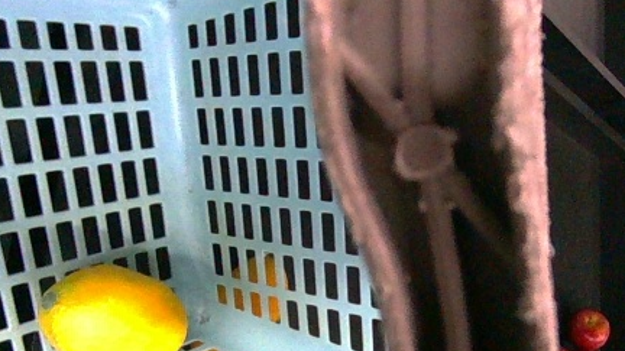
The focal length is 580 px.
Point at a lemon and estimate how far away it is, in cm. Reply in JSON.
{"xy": [112, 318], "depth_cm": 28.6}
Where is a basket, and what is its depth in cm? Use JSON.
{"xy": [51, 96], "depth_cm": 28.4}
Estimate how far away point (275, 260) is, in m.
0.317
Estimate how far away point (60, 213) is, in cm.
29.8
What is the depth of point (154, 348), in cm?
30.3
